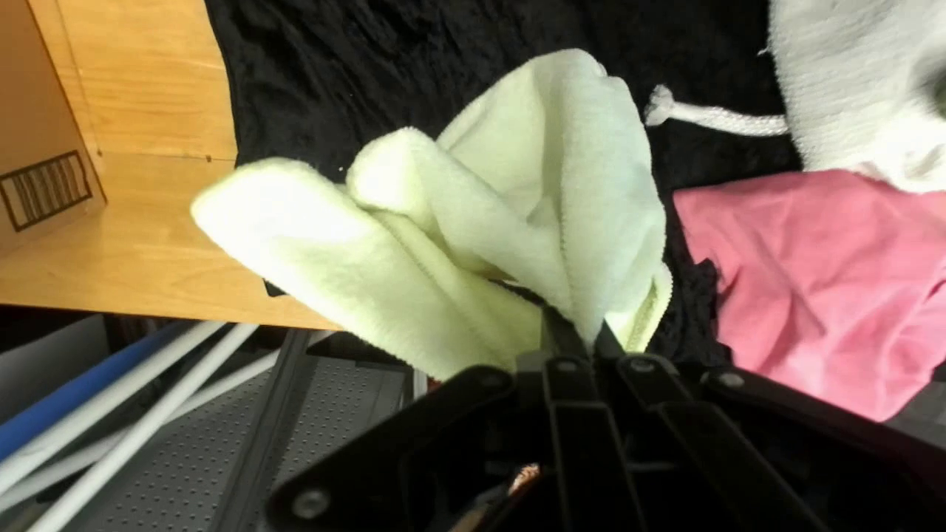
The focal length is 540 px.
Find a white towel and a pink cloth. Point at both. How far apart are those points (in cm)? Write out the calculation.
White towel: at (399, 237), depth ≈ 17.3 cm
Pink cloth: at (822, 242), depth ≈ 35.5 cm
Difference in the image plane ≈ 25.1 cm
Depth difference = 35.5 − 17.3 = 18.2 cm
Distance = √(difference in the image plane² + depth difference²) = √(25.1² + 18.2²) = 31.0 cm
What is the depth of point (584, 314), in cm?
14.8
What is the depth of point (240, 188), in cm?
15.8
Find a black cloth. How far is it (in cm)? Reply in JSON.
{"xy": [349, 69], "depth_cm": 37.1}
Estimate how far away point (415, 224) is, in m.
0.18
